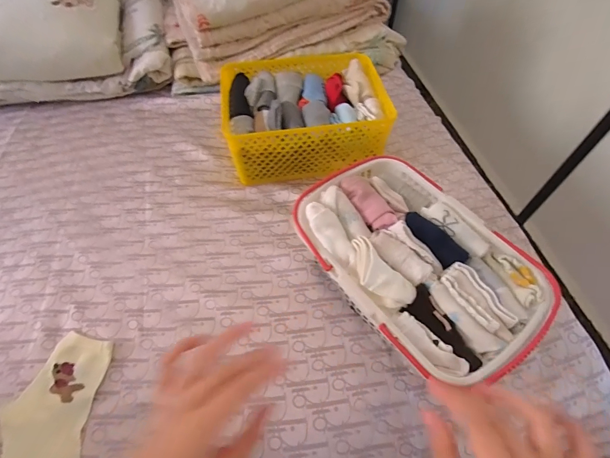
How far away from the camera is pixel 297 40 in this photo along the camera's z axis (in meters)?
0.727

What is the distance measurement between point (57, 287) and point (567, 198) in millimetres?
1200

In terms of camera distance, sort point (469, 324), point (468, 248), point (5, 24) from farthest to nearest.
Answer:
point (5, 24) > point (468, 248) > point (469, 324)

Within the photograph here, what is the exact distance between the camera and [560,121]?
3.046 feet

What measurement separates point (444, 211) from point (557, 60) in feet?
2.839

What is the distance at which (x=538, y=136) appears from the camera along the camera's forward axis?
39.77 inches

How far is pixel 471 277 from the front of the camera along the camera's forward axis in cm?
37.5

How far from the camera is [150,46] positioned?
26.35 inches

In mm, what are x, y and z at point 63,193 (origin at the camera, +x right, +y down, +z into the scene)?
(-416, -61, 575)

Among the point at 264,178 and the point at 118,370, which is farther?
the point at 264,178

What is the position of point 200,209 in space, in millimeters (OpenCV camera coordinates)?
(-172, -31, 549)

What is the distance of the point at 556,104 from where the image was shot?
0.942 metres

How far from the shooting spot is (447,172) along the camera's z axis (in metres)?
0.603

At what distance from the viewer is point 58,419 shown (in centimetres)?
37.7

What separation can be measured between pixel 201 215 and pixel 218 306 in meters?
0.161

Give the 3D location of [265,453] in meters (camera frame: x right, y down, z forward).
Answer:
(-0.043, 0.247, 0.366)

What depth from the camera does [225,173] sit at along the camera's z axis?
0.603m

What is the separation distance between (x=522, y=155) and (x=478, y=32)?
0.480 meters

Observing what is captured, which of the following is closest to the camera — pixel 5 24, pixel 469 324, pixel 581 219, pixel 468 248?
pixel 469 324

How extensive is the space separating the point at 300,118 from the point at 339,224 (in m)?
0.233

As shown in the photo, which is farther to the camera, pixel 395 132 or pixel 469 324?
pixel 395 132

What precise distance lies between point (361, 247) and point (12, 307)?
48.5 cm

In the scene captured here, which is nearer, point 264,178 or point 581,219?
point 264,178
